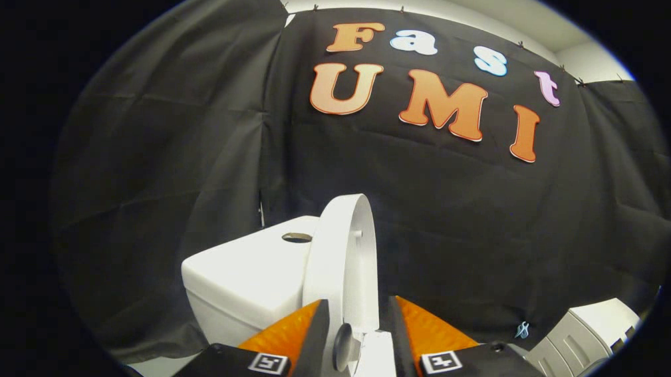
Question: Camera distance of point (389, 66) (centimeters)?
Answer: about 96.0 centimetres

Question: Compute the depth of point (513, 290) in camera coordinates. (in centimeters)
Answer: about 76.8 centimetres

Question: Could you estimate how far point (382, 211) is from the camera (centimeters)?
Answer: about 98.5 centimetres

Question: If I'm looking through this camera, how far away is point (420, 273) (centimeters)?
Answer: about 93.0 centimetres

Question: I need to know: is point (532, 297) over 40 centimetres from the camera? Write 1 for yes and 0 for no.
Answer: 1

